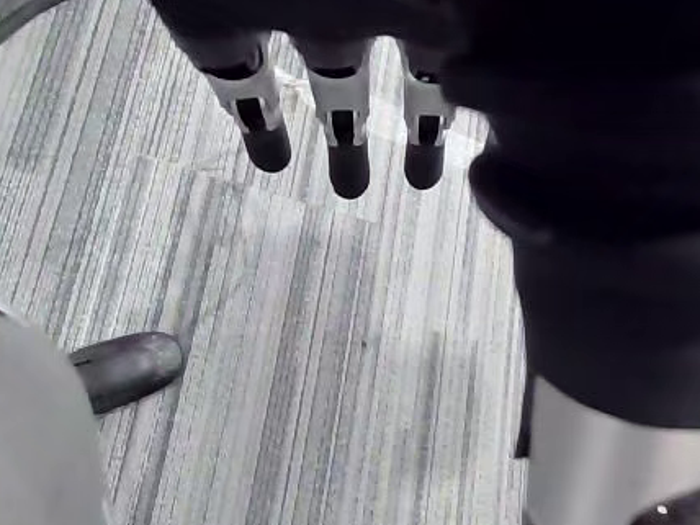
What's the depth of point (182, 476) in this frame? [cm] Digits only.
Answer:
56
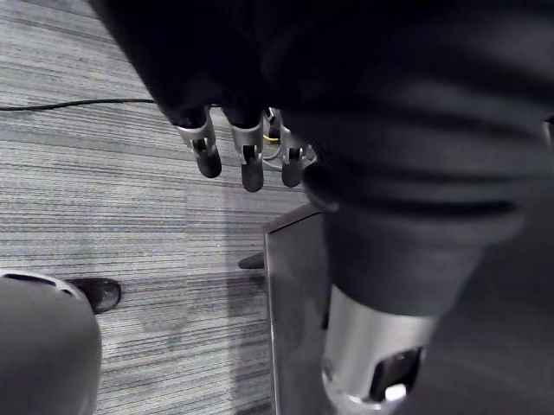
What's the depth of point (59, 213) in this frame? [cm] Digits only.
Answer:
47
